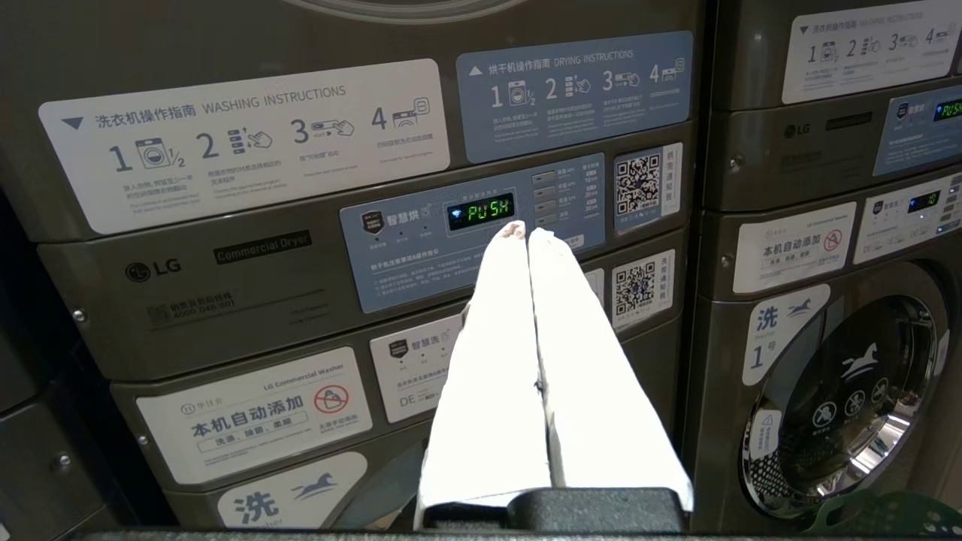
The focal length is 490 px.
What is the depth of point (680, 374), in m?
0.798
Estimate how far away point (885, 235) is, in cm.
73.7
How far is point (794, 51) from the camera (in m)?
0.566
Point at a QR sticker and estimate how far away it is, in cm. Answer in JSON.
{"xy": [639, 170], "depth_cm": 55.8}
